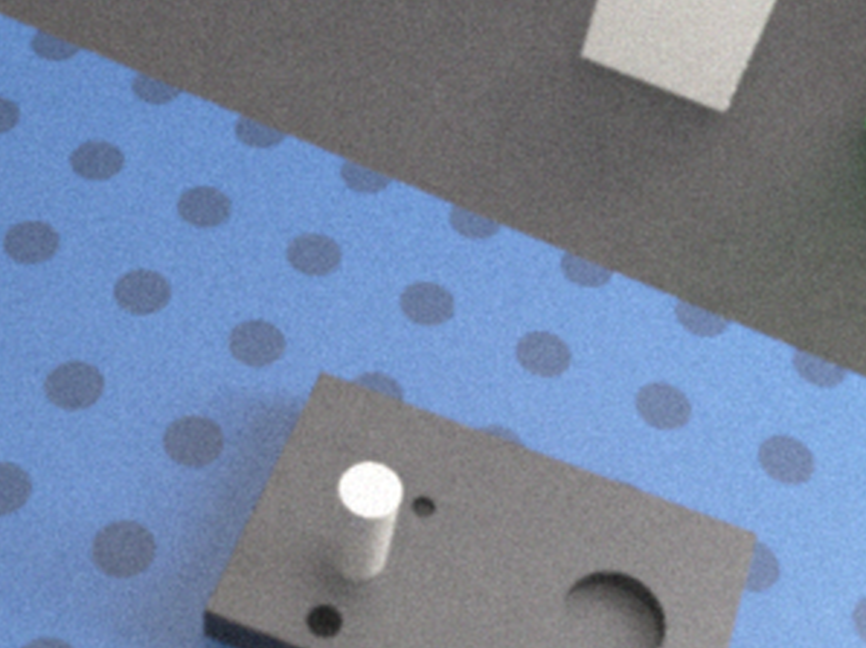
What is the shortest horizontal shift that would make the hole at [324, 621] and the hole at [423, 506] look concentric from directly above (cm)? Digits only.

6.0

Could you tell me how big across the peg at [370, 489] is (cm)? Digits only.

2.0

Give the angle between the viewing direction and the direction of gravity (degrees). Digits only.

37

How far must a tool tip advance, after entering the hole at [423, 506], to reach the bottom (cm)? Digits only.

0.6

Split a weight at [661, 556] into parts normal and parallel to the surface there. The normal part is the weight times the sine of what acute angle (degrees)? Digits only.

90

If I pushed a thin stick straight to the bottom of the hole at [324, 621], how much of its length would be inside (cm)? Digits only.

1.7

